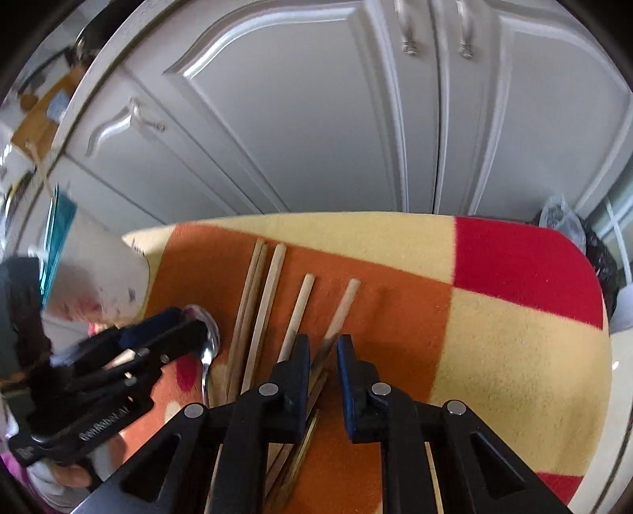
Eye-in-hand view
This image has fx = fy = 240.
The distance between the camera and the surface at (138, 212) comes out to 66 cm.
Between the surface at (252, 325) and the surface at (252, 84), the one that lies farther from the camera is the surface at (252, 84).
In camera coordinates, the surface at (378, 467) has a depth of 10 cm.
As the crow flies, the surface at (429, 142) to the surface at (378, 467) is 42 cm.
